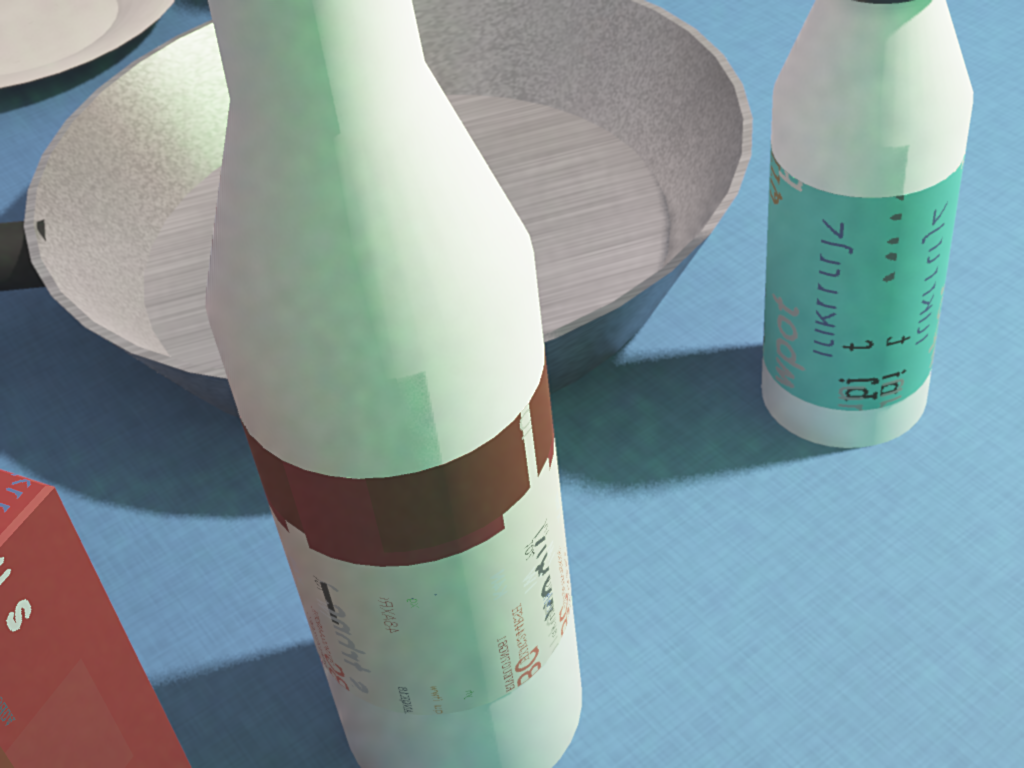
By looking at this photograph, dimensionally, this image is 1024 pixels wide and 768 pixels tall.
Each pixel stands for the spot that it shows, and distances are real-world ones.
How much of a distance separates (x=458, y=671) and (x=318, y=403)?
0.263ft

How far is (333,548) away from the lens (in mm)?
257

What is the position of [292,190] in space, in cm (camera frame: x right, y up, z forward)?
(-3.4, 3.0, 21.2)

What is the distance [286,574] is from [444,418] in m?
0.158

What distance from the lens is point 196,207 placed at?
50.4 centimetres

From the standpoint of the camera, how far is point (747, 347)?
0.425 m

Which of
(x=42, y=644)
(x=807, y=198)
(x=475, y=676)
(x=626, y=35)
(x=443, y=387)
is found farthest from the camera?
(x=626, y=35)

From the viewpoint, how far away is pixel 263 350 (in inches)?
8.94

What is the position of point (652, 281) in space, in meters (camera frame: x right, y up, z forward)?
(0.040, 0.029, 0.382)

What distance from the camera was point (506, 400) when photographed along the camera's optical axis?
0.243 meters

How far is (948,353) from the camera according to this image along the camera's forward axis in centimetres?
41.4

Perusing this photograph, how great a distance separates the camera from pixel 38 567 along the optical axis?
0.198 metres

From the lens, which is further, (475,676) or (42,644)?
(475,676)

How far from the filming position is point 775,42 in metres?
0.557

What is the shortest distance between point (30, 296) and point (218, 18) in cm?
30.7

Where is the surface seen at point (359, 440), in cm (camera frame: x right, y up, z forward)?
(-2.6, -1.0, 23.4)

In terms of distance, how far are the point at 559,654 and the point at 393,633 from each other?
0.158ft

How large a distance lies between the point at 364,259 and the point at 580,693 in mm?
157

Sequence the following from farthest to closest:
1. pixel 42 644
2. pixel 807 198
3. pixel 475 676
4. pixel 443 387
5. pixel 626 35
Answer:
pixel 626 35
pixel 807 198
pixel 475 676
pixel 443 387
pixel 42 644

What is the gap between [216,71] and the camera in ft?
1.714

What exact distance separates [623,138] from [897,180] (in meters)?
0.193

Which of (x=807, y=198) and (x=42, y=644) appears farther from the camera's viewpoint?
(x=807, y=198)
